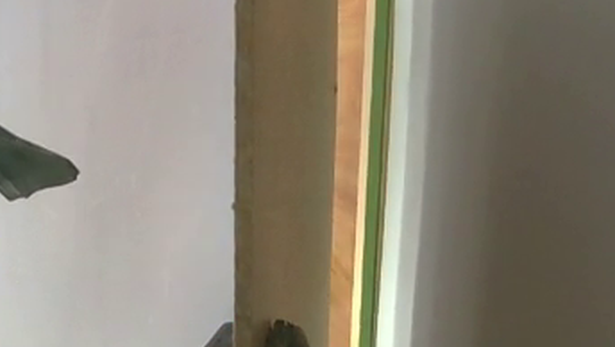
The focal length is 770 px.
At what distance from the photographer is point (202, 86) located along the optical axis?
0.883 m

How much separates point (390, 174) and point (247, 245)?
13.05 inches

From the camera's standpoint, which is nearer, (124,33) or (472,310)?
(472,310)

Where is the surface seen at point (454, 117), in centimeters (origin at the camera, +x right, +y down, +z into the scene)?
(6.8, -2.5, 36.2)

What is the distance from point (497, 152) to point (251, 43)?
0.226 meters

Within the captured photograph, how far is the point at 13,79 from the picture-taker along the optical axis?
32.66 inches

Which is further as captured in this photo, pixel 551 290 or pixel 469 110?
pixel 469 110

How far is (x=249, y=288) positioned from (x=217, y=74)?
31.04 inches

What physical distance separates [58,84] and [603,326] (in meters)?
0.715

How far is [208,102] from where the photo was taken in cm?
88.8

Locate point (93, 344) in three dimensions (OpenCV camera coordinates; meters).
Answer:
(-0.263, 0.210, 0.917)

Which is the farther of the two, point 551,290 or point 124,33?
point 124,33

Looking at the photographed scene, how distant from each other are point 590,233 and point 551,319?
38 mm

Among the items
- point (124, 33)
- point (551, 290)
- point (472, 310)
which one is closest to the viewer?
point (551, 290)

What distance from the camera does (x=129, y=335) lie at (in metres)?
0.925

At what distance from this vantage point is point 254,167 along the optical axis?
11.3 cm

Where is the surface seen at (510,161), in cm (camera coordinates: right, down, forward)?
(8.1, -0.4, 31.1)

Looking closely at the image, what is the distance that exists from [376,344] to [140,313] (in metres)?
0.532

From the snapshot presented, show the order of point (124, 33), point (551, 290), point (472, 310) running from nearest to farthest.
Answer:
point (551, 290)
point (472, 310)
point (124, 33)

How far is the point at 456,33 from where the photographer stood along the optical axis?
36.6 centimetres

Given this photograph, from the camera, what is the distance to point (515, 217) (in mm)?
303

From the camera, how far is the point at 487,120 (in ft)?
1.086

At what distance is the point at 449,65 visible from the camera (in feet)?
1.219
